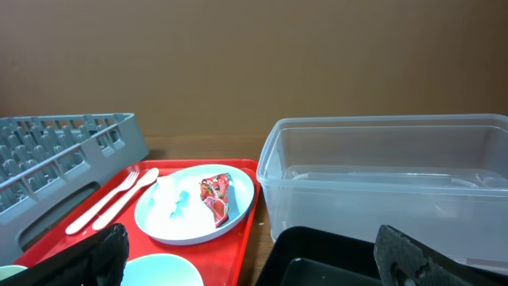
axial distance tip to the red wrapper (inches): 11.7
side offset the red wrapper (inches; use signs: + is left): 2.6
